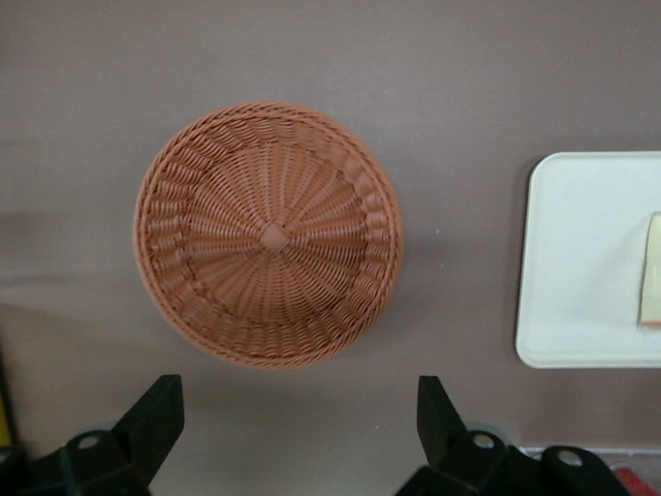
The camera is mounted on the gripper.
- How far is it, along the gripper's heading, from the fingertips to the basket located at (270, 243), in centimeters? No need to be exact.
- roughly 32 centimeters
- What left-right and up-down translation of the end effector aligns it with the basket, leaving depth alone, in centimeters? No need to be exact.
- left 6 centimeters, up 1 centimeter
